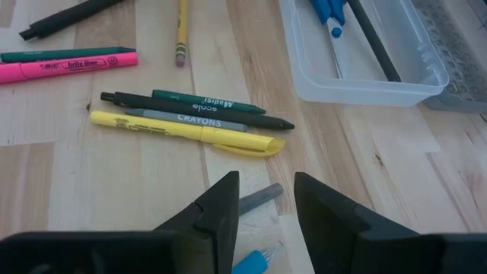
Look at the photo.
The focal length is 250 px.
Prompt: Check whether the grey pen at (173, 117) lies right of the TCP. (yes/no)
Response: No.

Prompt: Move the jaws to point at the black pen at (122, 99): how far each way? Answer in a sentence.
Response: Move 97 millimetres left and 21 millimetres up to align with the black pen at (122, 99).

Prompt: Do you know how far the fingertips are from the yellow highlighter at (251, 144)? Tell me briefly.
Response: About 73 millimetres straight-line.

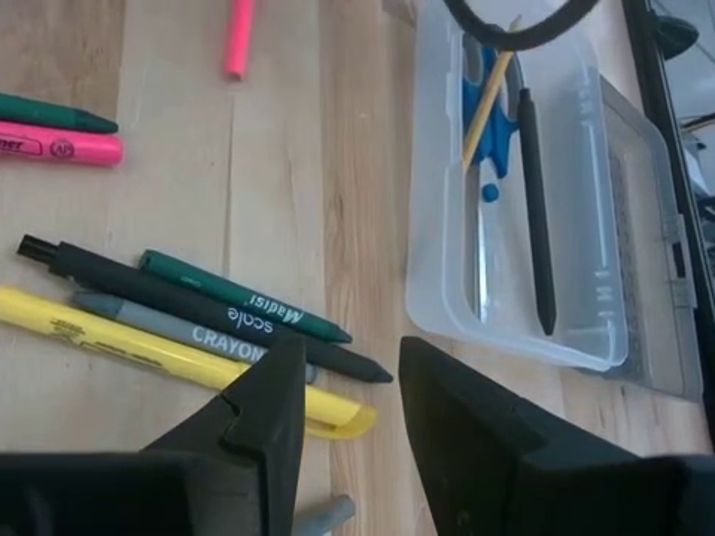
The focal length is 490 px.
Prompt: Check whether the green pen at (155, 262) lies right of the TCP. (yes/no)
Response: No.

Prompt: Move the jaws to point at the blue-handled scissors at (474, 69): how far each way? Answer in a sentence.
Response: Move 84 millimetres right and 67 millimetres up to align with the blue-handled scissors at (474, 69).

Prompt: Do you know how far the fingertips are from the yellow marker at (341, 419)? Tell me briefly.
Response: About 80 millimetres straight-line.

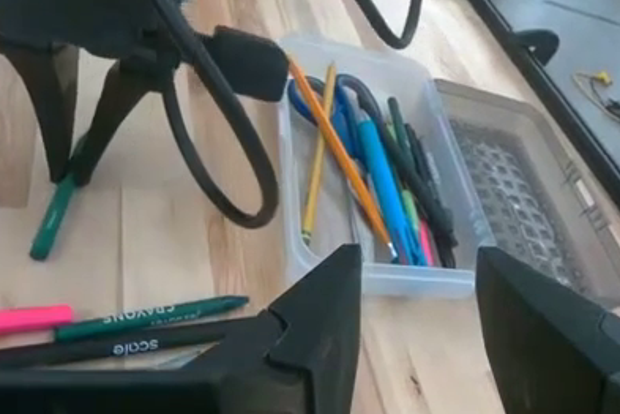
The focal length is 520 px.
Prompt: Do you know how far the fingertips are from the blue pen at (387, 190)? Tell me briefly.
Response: About 229 millimetres straight-line.

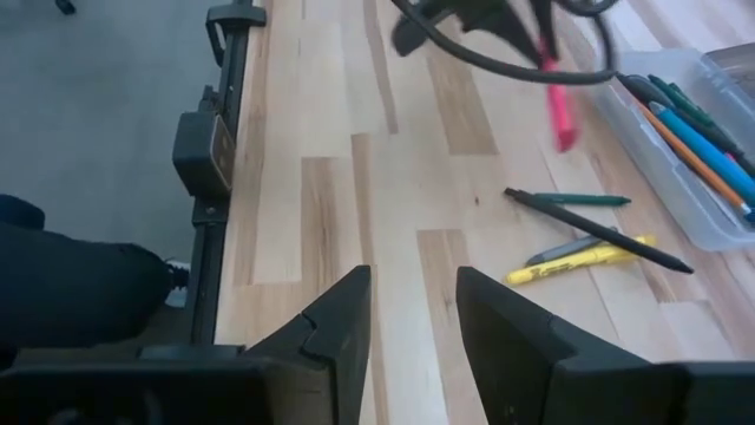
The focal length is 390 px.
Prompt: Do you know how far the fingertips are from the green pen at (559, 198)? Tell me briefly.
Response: About 261 millimetres straight-line.

